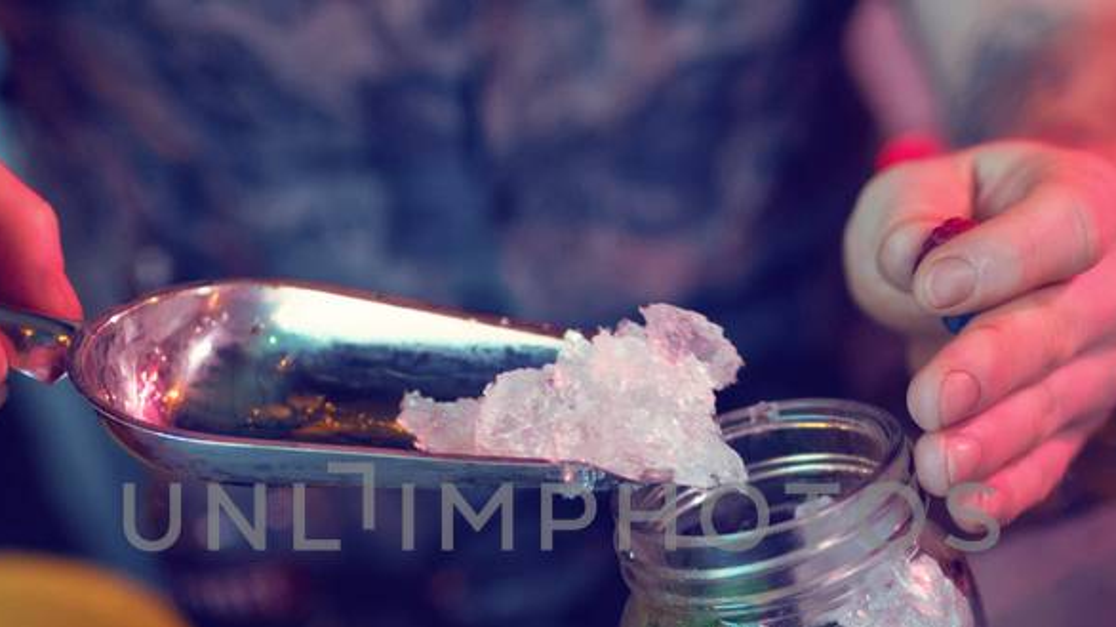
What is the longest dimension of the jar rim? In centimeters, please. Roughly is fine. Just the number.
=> 7
